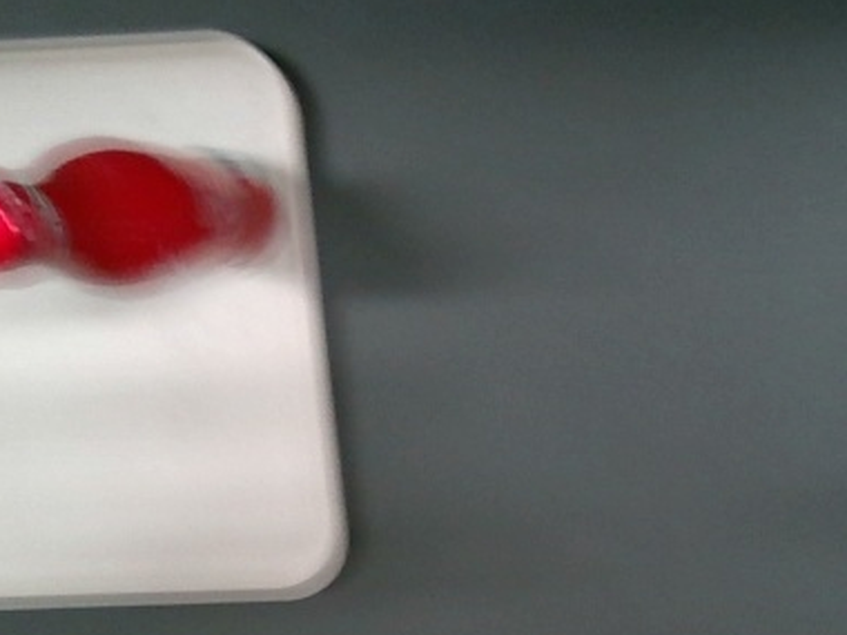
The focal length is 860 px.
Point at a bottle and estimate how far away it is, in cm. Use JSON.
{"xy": [117, 212], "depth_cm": 26.9}
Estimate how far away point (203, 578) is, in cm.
43.6
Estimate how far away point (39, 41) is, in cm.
37.7
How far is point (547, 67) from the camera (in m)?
0.382
